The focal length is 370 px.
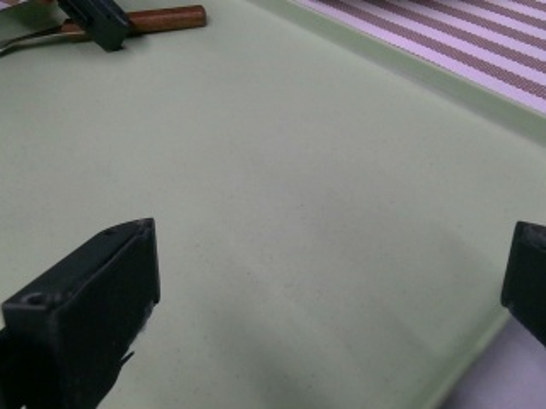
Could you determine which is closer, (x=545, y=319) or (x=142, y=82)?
(x=545, y=319)

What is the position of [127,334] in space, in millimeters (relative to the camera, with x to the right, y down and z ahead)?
(-28, 26, 74)

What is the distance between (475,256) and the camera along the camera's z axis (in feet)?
0.45

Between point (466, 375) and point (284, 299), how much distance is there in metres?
0.06

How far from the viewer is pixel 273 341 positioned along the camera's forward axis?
0.13m

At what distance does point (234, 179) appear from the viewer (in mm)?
175

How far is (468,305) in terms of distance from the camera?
0.12 metres

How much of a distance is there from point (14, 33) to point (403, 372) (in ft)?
1.15

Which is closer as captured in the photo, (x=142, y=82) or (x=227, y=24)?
(x=142, y=82)

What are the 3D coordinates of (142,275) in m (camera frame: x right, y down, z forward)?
(-0.027, 0.015, 0.079)

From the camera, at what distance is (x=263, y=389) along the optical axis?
0.386 ft

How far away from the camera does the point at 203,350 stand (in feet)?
0.42

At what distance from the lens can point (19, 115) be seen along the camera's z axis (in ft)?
0.75

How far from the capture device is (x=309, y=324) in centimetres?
12.9

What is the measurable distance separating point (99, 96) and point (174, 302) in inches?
6.02

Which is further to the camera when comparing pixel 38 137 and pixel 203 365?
pixel 38 137

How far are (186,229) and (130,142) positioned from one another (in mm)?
70
